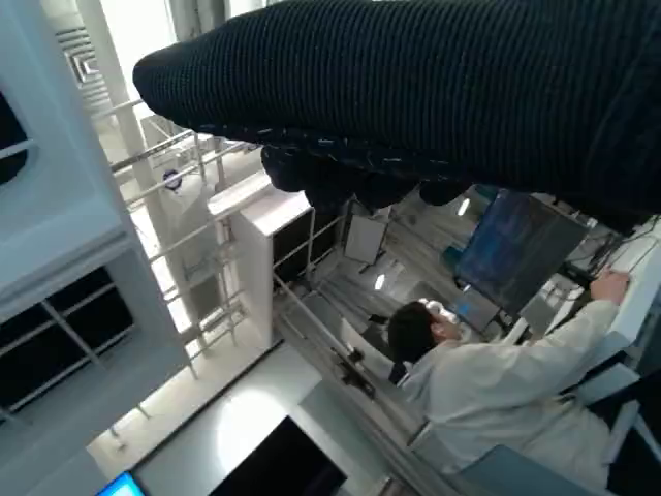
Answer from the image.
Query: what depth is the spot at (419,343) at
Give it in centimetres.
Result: 131.5 cm
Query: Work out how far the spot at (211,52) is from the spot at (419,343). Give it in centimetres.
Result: 131.8 cm
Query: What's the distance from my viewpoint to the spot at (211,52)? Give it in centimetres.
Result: 8.1 cm
